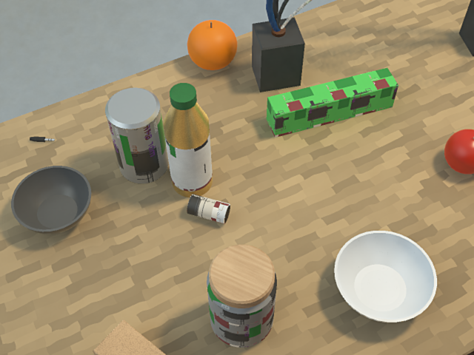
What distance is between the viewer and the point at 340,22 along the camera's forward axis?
1054 mm

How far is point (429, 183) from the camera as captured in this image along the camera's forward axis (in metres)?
0.873

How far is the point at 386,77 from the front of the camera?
919mm

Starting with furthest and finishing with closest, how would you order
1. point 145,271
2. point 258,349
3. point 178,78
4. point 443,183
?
point 178,78 > point 443,183 > point 145,271 > point 258,349

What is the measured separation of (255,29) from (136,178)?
0.267 metres

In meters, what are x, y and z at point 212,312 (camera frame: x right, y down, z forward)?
(-0.027, 0.145, 0.706)

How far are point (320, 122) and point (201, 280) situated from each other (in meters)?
0.288

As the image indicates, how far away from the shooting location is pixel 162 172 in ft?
2.865

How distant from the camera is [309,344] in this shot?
0.747 metres

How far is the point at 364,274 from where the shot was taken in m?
0.792

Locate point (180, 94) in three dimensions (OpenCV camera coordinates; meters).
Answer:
(-0.063, -0.093, 0.735)

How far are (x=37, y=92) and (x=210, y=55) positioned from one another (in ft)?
3.493

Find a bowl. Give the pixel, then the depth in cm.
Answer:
[51, 200], 85.7 cm

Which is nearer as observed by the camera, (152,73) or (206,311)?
(206,311)

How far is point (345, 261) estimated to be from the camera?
78.2 cm

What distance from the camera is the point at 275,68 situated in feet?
3.056

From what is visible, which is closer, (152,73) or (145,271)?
(145,271)

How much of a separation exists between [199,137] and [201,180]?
0.278 ft

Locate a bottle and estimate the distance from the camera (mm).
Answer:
(188,142), 767 mm
